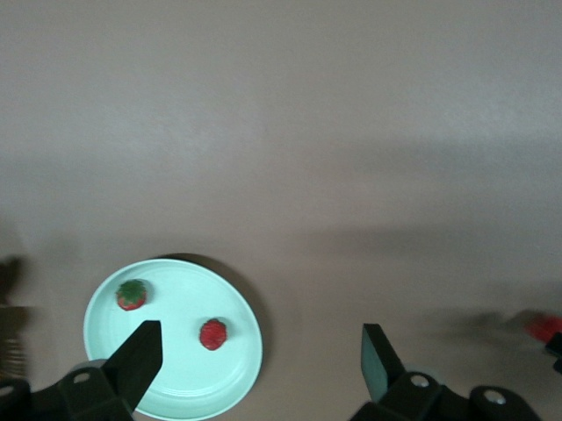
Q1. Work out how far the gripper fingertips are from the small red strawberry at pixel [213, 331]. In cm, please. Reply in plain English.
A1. The Euclidean distance from the gripper fingertips to the small red strawberry at pixel [213, 331] is 22.0cm.

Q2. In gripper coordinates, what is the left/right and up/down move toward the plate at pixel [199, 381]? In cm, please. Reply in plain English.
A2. In the tool frame, pointing the fingers straight at the plate at pixel [199, 381] calls for a shift of 8.9cm to the left and 15.7cm down.

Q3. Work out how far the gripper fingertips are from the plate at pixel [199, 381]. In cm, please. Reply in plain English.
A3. The Euclidean distance from the gripper fingertips to the plate at pixel [199, 381] is 28.7cm.

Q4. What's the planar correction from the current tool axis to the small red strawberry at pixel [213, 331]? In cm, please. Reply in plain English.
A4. The sideways and vertical offset from the gripper's axis to the small red strawberry at pixel [213, 331] is 6.5cm to the left and 8.1cm down.

